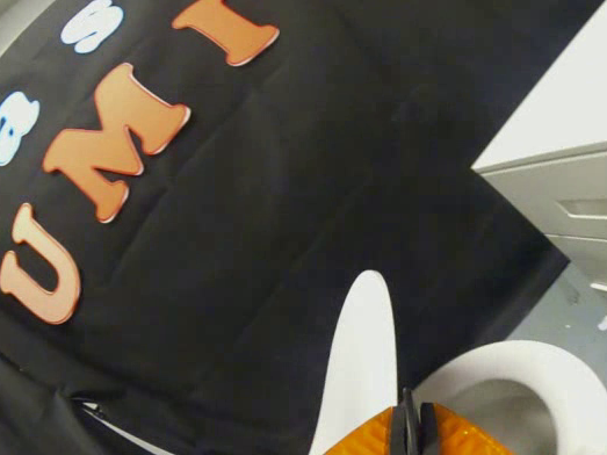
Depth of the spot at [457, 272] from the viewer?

102.7 centimeters

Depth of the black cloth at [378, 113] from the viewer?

93.2 centimeters

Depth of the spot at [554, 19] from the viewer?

68.9 centimeters

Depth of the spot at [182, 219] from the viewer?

95.2 centimeters

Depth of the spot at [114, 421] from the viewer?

106.4 centimeters

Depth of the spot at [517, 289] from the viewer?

106.4 centimeters

